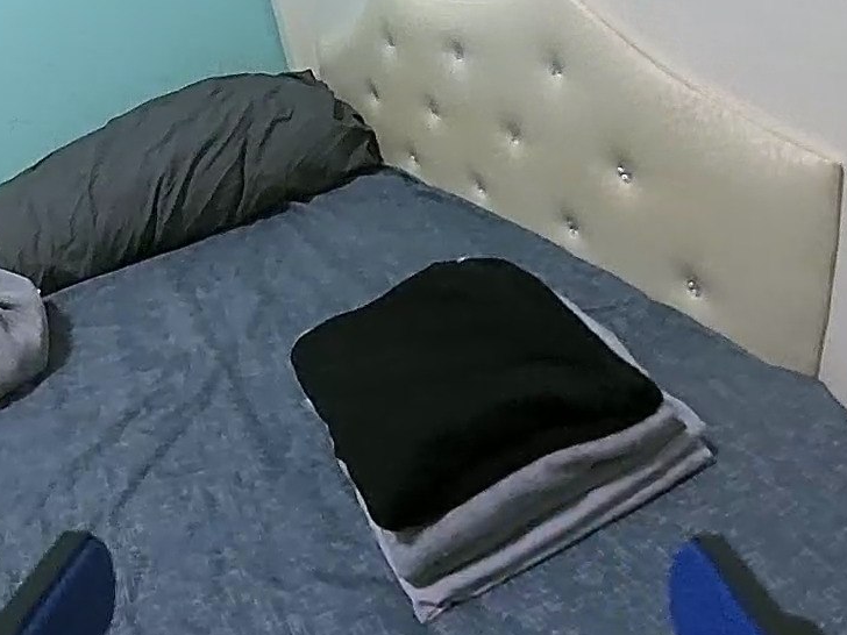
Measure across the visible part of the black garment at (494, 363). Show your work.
Physical size ≈ 22.2 cm
Opposite edges: (333, 440), (583, 321)
Size in pixels = √((583 - 333)² + (440 - 321)²) = 277 px
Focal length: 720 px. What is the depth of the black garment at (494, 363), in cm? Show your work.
Depth = focal length × physical size / size in pixels = 720 × 22.2 / 277 = 57.7 cm
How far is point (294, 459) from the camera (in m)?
0.697
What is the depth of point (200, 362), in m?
0.889
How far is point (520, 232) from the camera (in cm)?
93.0
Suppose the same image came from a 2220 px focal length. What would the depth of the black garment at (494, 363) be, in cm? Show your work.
Depth = focal length × physical size / size in pixels = 2220 × 22.2 / 277 = 177.9 cm
